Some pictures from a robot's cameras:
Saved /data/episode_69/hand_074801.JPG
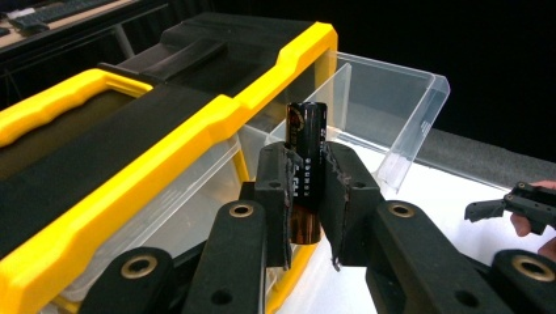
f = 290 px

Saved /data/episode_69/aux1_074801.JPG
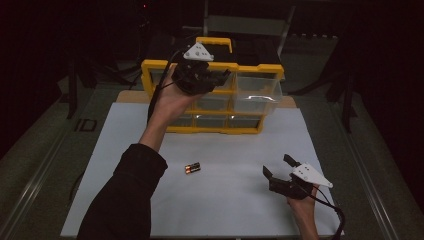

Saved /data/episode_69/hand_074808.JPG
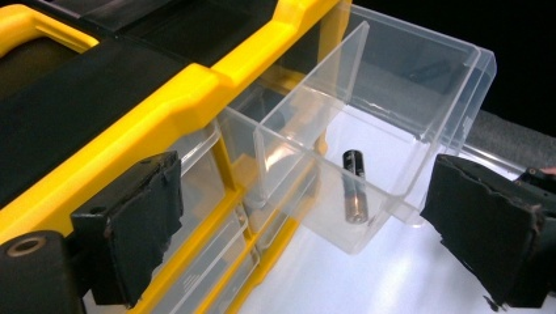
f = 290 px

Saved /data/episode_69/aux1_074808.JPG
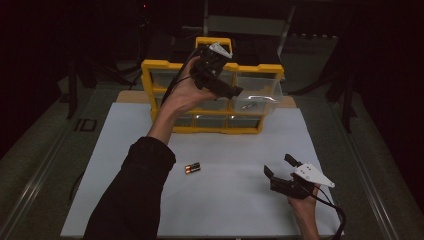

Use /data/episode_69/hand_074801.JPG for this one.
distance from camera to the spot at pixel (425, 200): 47 cm
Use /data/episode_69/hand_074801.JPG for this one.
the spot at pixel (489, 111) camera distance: 112 cm
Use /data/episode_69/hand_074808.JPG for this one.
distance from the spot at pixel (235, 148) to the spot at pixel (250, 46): 5 cm
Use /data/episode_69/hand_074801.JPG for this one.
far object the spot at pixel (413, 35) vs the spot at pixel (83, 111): The spot at pixel (413, 35)
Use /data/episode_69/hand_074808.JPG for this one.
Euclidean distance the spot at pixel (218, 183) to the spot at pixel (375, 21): 14 cm
